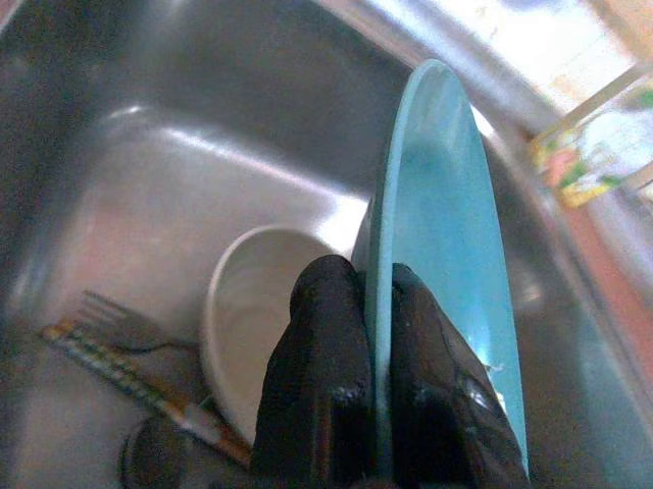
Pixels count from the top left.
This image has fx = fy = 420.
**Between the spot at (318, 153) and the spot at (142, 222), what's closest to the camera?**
The spot at (142, 222).

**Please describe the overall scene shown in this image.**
A black two-fingered gripper is grasping a light blue plate by its edge over a stainless steel sink. A white, round vessel and several utensils, including a fork, lie in the sink. Part of a colourfully patterned item is visible beyond the rim at the right.

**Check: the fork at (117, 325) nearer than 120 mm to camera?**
Nope.

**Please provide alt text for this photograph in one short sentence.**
A black gripper holds a blue plate above a metal sink containing a white vessel and utensils.

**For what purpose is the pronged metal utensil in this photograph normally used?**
Picking up and eating food

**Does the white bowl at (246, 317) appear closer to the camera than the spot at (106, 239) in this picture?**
Nope.

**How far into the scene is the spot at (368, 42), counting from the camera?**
289 mm.

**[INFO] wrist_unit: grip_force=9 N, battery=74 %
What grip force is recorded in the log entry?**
9 N

